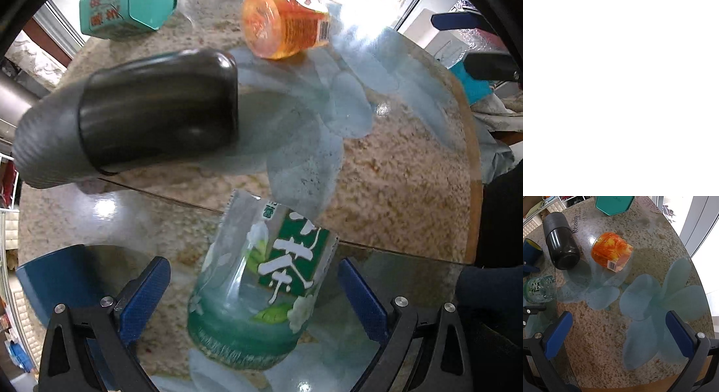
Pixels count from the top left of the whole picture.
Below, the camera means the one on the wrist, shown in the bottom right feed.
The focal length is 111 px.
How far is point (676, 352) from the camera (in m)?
0.157
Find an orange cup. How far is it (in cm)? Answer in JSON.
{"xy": [611, 251], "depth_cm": 17.5}
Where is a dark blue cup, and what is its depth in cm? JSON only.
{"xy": [530, 251], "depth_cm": 23.8}
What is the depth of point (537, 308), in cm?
17.7
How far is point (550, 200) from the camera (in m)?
1.089
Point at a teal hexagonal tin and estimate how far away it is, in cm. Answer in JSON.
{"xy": [614, 199], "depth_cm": 23.1}
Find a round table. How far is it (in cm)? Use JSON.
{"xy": [655, 232], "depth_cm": 24.2}
